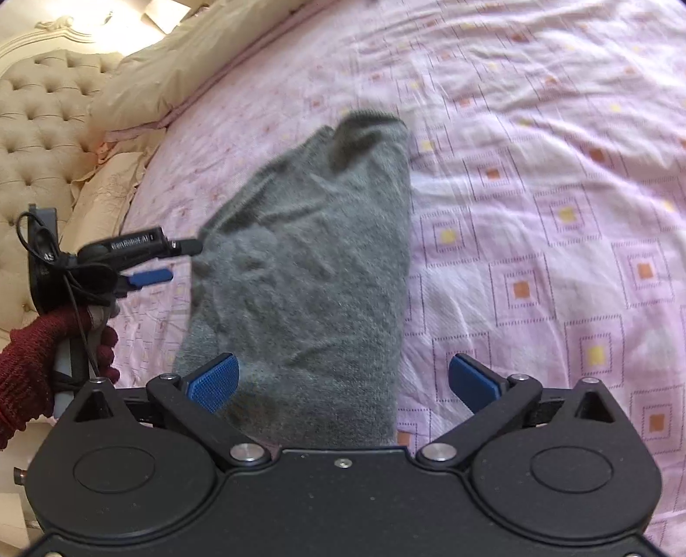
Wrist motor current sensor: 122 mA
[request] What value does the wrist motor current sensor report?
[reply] The wrist motor current sensor reports 122 mA.
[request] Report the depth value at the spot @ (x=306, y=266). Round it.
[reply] Maybe 22 cm.
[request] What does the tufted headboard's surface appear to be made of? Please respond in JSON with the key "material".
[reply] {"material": "padded upholstery"}
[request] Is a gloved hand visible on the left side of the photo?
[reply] Yes, it is.
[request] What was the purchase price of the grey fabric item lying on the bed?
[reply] The purchase price cannot be determined from the photo.
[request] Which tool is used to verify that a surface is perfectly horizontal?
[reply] A spirit level.
